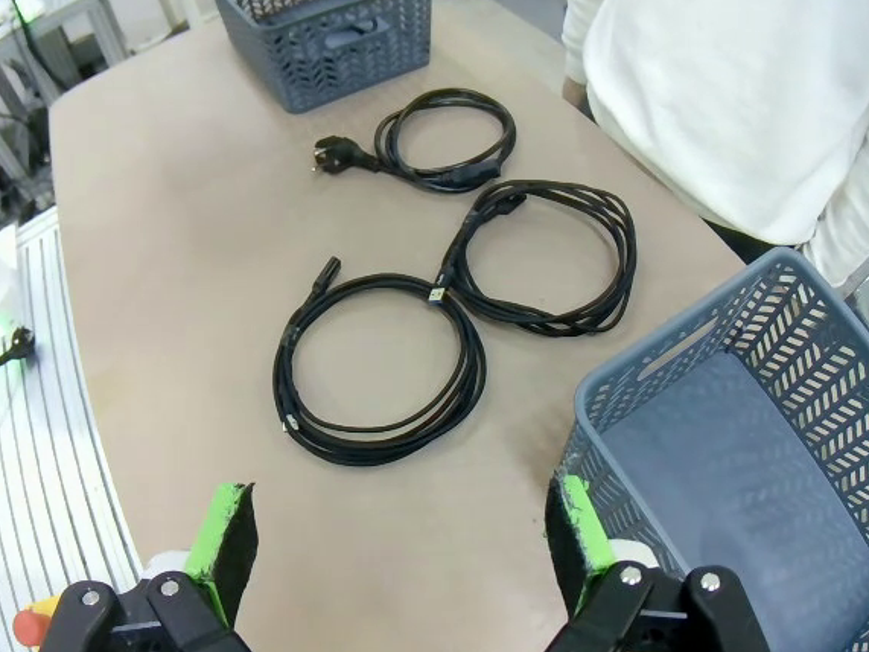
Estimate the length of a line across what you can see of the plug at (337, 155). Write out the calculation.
Real span ≈ 5.6 cm
Opposite edges: (314, 155), (369, 155)
Apparent span = 369 - 314 = 55 px
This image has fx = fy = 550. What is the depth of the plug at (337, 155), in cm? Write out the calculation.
Depth = focal length · real span / apparent span = 550 · 5.6 / 55 = 56.0 cm
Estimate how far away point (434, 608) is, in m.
0.35
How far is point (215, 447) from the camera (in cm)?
41.6
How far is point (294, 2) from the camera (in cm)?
76.0
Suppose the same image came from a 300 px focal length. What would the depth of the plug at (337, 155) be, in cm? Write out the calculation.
Depth = focal length · real span / apparent span = 300 · 5.6 / 55 = 30.5 cm
